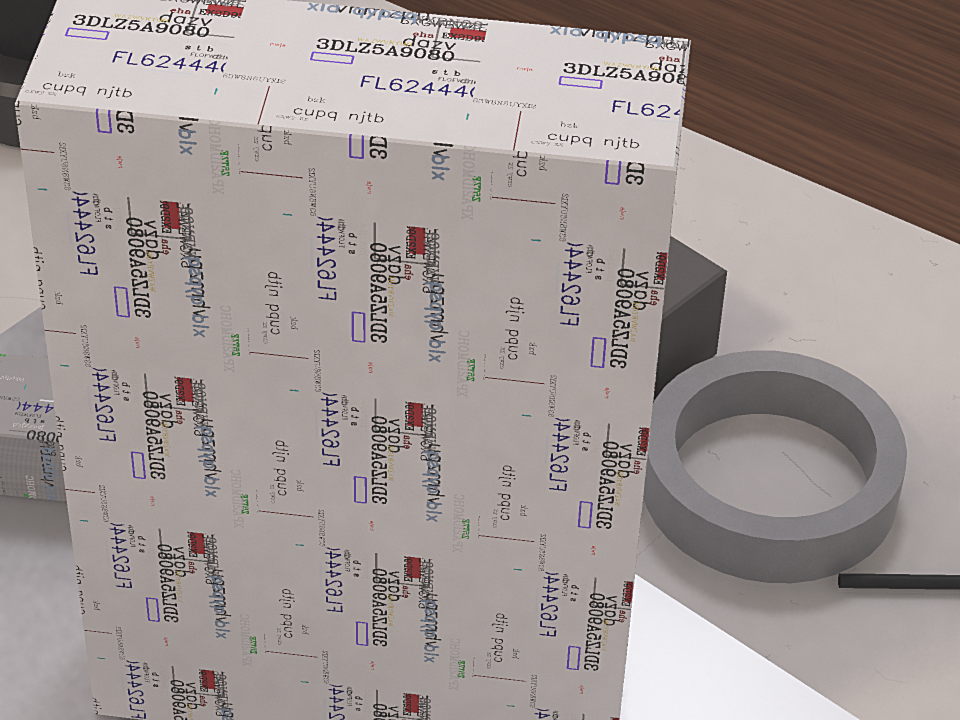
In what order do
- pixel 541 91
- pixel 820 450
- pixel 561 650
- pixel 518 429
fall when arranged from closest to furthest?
pixel 541 91
pixel 518 429
pixel 561 650
pixel 820 450

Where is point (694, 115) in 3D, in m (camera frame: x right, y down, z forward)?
(0.177, -0.202, 2.116)

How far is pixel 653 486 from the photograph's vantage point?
0.956m

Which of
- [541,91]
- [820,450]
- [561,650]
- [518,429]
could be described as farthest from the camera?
[820,450]

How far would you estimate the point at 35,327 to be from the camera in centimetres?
103.0

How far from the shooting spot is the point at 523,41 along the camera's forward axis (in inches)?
28.56

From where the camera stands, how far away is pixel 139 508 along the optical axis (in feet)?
2.667

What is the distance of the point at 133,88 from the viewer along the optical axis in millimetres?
706

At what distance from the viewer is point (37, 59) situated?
714 mm

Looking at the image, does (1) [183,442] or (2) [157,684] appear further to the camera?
(2) [157,684]

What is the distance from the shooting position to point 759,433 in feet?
3.278

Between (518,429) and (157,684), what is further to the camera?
(157,684)

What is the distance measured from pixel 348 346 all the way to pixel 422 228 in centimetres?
5.4

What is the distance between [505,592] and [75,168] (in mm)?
205

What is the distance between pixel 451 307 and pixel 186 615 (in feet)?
0.576

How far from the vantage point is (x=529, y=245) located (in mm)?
714

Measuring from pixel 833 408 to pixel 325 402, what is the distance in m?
0.288

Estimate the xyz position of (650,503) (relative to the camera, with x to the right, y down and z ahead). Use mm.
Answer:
(64, 54, 964)

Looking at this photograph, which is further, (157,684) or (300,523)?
(157,684)

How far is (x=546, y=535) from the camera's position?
79.7 centimetres

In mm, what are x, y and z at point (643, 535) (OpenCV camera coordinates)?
(61, 66, 960)

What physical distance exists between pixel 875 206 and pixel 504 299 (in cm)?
135.0

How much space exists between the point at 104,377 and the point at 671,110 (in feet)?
0.636
